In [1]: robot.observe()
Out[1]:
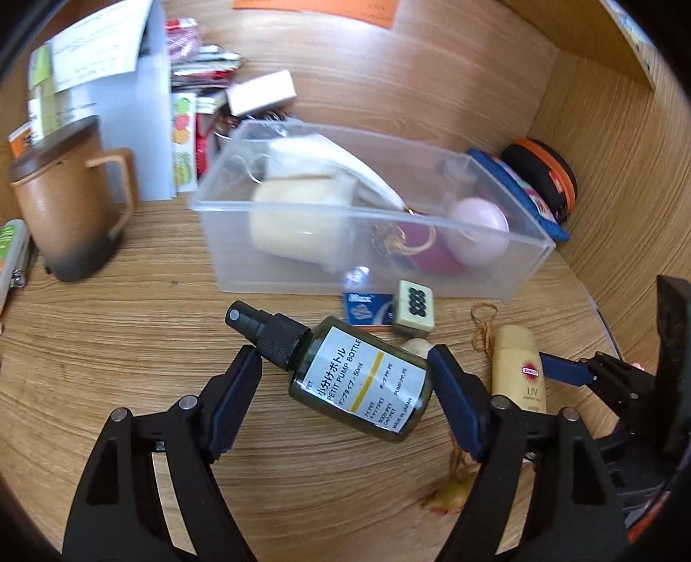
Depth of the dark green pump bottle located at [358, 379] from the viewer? 9.2 centimetres.
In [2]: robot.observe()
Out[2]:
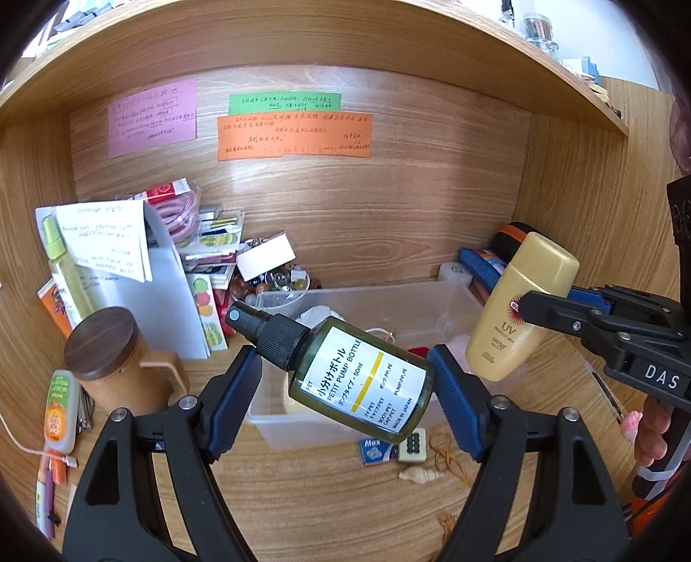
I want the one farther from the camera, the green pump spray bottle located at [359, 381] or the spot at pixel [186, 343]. The spot at pixel [186, 343].
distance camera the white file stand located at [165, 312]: 25.5 centimetres.
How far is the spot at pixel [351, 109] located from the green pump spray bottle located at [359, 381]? 33.9 centimetres.
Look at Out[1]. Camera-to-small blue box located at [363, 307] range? 17.9 centimetres.
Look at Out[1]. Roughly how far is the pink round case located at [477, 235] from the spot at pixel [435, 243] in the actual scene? 3.0 centimetres.
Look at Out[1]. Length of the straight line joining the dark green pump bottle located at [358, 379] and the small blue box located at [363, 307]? 8.9 centimetres.
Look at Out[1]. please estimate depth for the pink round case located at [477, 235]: 15.4 centimetres.
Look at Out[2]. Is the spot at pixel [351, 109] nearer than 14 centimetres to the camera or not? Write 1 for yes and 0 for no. 0
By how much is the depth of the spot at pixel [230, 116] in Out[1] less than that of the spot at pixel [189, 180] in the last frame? 6.5 centimetres.
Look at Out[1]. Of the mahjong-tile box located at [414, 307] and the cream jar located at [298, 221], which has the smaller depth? The cream jar.
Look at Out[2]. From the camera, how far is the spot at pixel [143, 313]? 25.0 centimetres.
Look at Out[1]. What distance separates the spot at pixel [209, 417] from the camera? 6.7 centimetres.
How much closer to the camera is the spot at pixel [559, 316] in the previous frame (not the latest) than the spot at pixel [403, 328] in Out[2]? 12.6 centimetres.
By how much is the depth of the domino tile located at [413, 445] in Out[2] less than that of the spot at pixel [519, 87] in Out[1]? 9.8 centimetres.
